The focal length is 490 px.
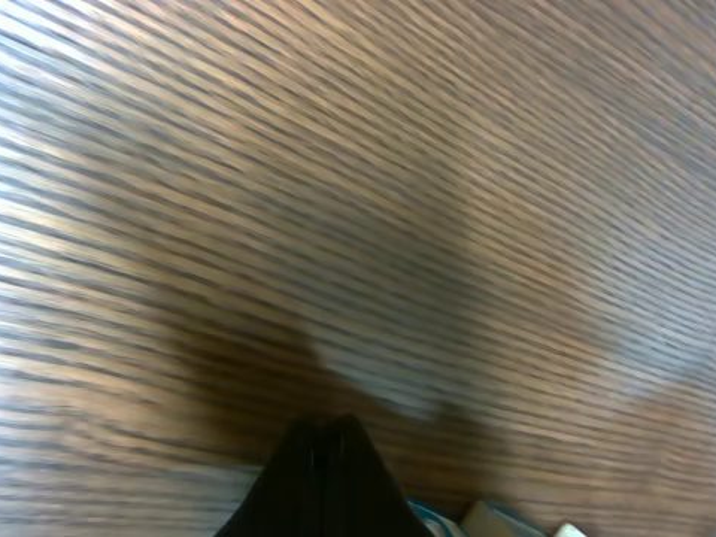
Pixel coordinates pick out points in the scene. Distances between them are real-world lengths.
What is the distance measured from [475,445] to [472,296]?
39 mm

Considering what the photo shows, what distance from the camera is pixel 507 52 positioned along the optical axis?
99mm

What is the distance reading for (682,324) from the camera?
14.4cm

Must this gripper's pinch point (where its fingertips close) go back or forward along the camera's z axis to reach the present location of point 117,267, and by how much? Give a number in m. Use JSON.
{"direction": "back", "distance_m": 0.019}

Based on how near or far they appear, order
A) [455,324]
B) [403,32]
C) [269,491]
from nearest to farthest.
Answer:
1. [269,491]
2. [403,32]
3. [455,324]

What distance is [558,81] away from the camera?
105mm

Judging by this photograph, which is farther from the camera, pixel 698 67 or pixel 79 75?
pixel 698 67

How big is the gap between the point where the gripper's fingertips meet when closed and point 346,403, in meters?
0.009

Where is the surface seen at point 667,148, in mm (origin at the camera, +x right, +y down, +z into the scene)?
(77, -30, 125)

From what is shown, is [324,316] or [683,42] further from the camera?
[683,42]

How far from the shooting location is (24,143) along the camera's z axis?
0.07 meters

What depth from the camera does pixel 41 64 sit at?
0.07 m

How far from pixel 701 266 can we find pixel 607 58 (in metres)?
0.07

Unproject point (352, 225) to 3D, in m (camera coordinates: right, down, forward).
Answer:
(-0.001, -0.008, 0.092)

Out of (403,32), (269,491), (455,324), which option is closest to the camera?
(269,491)

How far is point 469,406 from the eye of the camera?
11.6 cm

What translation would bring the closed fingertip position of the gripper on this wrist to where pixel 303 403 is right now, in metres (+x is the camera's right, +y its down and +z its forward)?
(-0.004, -0.007, 0.002)

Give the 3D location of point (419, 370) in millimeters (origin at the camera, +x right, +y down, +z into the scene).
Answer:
(13, 22, 107)

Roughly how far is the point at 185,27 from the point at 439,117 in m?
0.05

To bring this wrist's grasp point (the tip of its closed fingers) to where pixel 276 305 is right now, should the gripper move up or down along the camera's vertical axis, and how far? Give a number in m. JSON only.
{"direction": "up", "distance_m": 0.027}

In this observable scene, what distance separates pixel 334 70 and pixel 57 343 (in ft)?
0.21

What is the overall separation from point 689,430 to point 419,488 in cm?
10.0

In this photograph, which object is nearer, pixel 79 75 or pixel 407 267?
pixel 79 75

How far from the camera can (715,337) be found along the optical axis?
152mm

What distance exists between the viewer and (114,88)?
0.231ft

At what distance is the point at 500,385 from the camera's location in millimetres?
119

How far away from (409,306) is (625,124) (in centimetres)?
6.8
